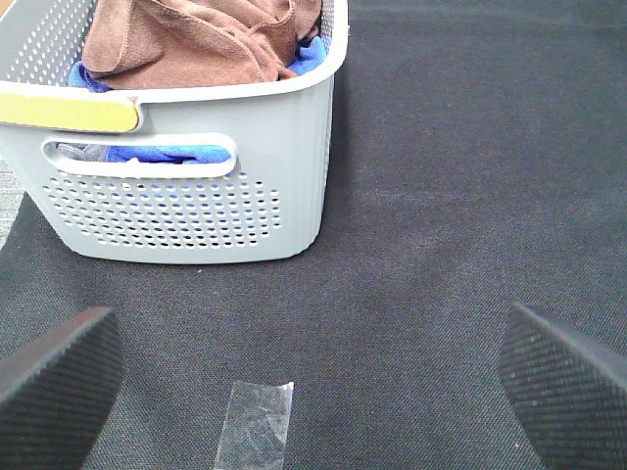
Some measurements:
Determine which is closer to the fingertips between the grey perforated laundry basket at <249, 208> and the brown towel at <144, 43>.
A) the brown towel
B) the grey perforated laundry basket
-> B) the grey perforated laundry basket
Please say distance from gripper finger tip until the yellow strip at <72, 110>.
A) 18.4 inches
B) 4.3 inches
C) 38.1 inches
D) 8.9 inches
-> D) 8.9 inches
